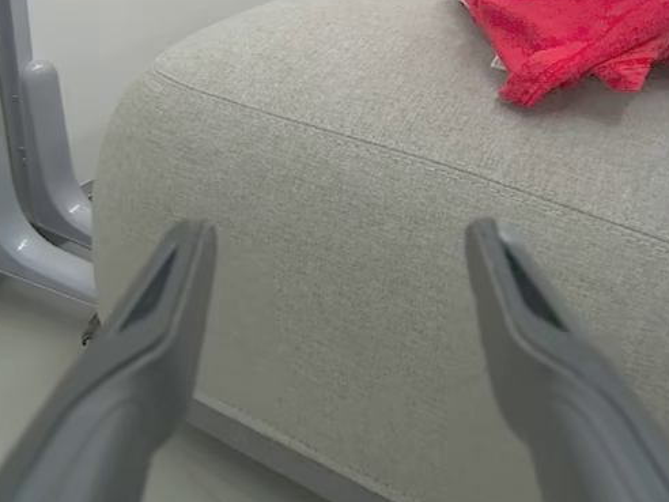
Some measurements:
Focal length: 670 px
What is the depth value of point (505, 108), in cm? roughly 35.6 cm
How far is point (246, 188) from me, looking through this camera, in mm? roughly 381 mm
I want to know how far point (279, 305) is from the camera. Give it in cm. roughly 39.7 cm
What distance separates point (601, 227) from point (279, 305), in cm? roughly 18.6 cm
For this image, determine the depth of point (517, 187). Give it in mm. roughly 324 mm
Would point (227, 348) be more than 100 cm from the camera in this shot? no
